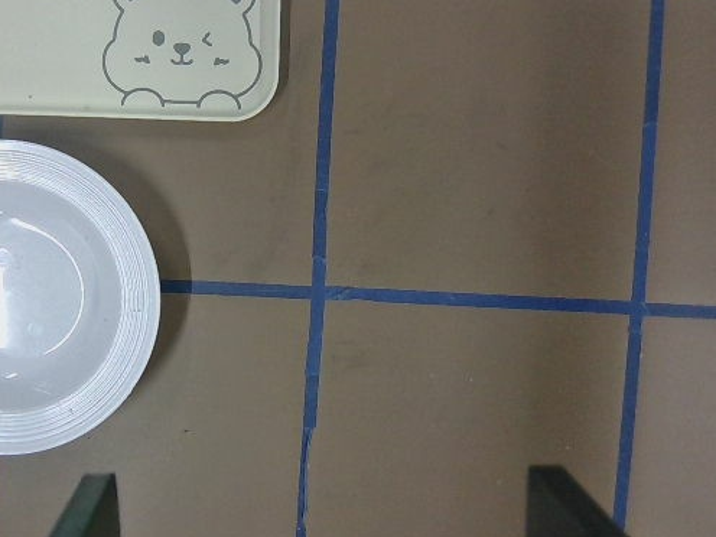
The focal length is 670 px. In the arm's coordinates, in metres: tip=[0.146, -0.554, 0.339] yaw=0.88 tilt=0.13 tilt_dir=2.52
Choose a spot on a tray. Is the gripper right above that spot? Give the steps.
Tray: at (20, 5)
Spot straight below the gripper: (291, 326)
Error right in the picture ≈ -0.192 m
Error up in the picture ≈ 0.241 m
Picture right, in the arm's axes = (cos(yaw), sin(yaw)) = (cos(0.88), sin(0.88)) = (0.637, 0.771)
Picture up, in the arm's axes = (-sin(yaw), cos(yaw)) = (-0.771, 0.637)
Move = error right × picture right + error up × picture up = -0.192 × (0.637, 0.771) + 0.241 × (-0.771, 0.637) = (-0.308, 0.005) m
New position = tip + move = (0.146, -0.554) + (-0.308, 0.005) = (-0.162, -0.549) m
Distance to move = √((-0.308)² + 0.005²) = 0.308 m
Lined up (within 0.02 m)? 0.308 ≥ 0.02, so no
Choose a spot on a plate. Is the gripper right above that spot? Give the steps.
Plate: at (3, 282)
Spot straight below the gripper: (291, 326)
Error right in the picture ≈ -0.213 m
Error up in the picture ≈ 0.038 m
Picture right, in the arm's axes = (cos(yaw), sin(yaw)) = (cos(0.88), sin(0.88)) = (0.637, 0.771)
Picture up, in the arm's axes = (-sin(yaw), cos(yaw)) = (-0.771, 0.637)
Move = error right × picture right + error up × picture up = -0.213 × (0.637, 0.771) + 0.038 × (-0.771, 0.637) = (-0.165, -0.140) m
New position = tip + move = (0.146, -0.554) + (-0.165, -0.140) = (-0.019, -0.694) m
Distance to move = √((-0.165)² + (-0.140)²) = 0.216 m
Lined up (within 0.02 m)? 0.216 ≥ 0.02, so no
